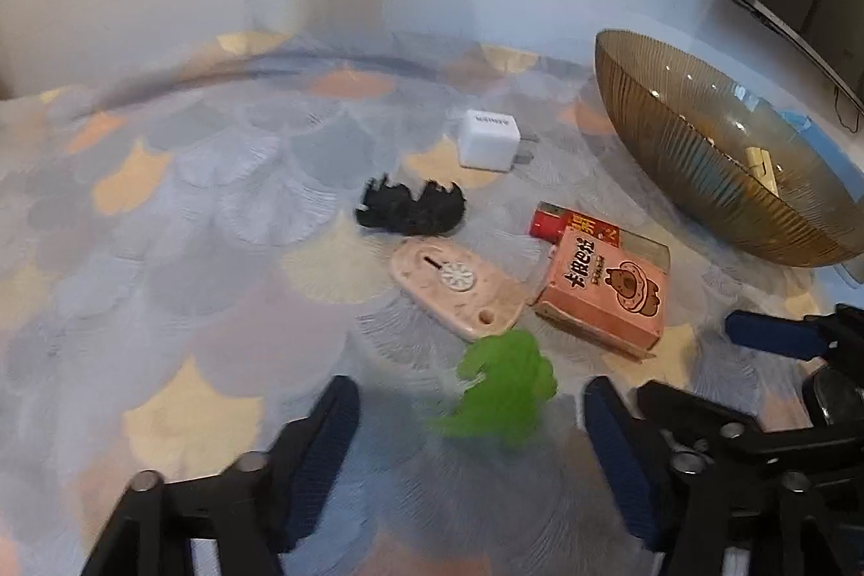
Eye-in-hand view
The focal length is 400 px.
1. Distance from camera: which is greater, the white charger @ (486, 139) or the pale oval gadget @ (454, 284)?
The white charger.
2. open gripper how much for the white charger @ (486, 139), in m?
~0.034 metres.
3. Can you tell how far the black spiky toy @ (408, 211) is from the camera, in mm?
~167 millimetres.
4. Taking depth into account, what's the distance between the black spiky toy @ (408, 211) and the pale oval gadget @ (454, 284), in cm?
~3.9 centimetres.
